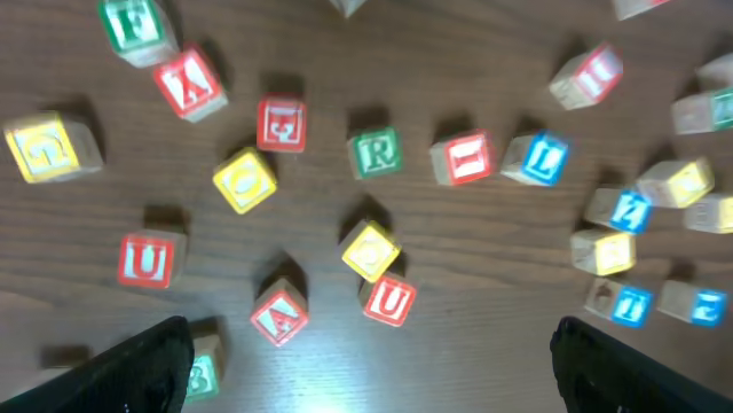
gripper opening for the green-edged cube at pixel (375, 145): 35 mm
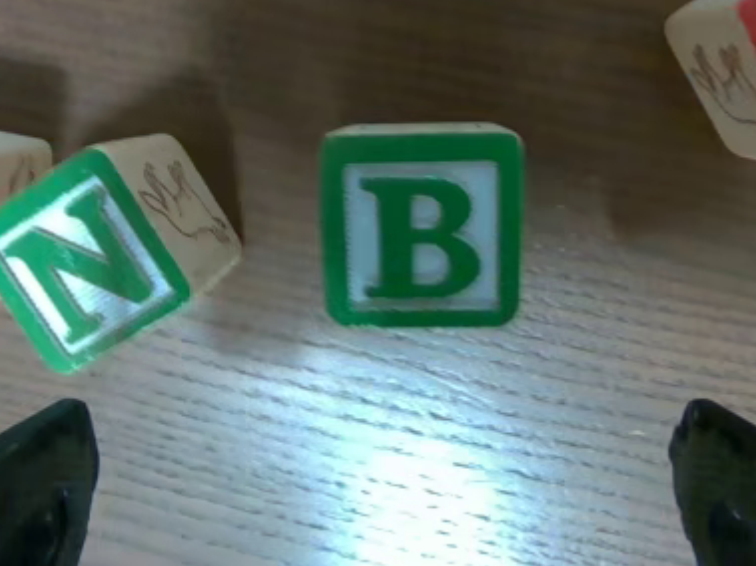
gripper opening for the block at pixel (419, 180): 30 mm
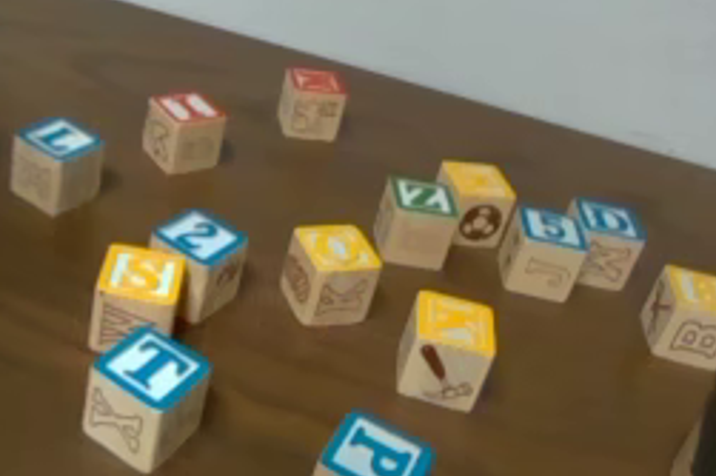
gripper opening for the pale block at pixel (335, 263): 39 mm
